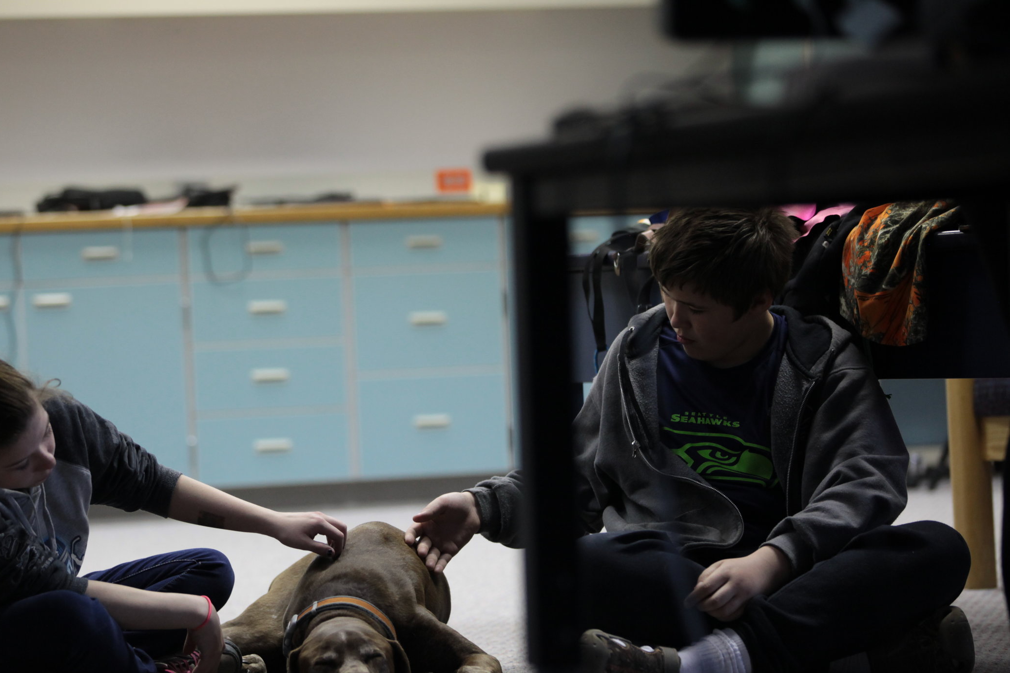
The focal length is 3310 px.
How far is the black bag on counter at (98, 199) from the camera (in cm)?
990.5
